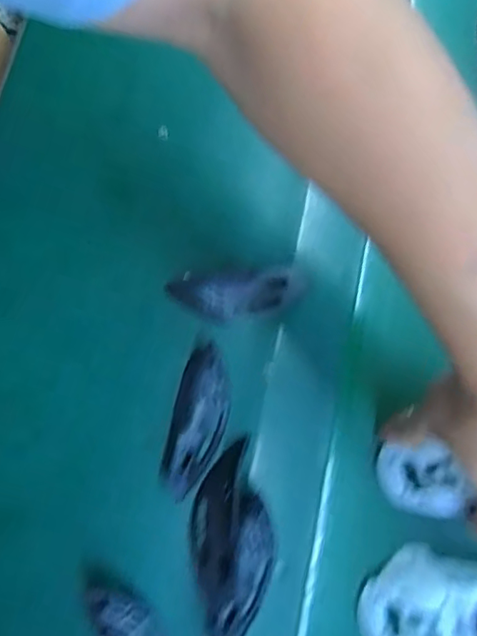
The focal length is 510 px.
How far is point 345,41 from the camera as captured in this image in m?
0.179

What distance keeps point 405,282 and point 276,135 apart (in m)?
0.093

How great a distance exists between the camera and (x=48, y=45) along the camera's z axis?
0.336 m

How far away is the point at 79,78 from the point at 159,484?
29.5 centimetres

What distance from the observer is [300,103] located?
0.683ft

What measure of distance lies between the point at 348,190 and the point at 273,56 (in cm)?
7.0

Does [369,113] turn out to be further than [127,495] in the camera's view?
No

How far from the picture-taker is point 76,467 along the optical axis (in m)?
0.355

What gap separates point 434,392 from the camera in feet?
1.034

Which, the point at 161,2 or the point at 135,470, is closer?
the point at 161,2

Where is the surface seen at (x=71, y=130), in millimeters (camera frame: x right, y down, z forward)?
(-129, -145, 363)

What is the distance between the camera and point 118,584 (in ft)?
1.145

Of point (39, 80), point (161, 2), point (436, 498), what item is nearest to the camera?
point (161, 2)

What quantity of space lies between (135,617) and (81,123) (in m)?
0.339

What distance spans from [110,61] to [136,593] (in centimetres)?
36.5

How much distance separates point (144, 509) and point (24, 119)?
289 millimetres

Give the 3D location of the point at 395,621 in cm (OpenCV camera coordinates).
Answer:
(9.9, 19.3, 38.7)

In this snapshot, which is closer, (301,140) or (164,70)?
(301,140)

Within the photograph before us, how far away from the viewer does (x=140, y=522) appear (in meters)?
0.356

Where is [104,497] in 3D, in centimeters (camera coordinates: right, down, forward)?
(-9.2, 11.6, 35.5)

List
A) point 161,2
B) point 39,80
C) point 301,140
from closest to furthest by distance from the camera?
point 161,2 → point 301,140 → point 39,80

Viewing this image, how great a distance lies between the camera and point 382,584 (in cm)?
38.2

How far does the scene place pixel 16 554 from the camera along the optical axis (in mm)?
344
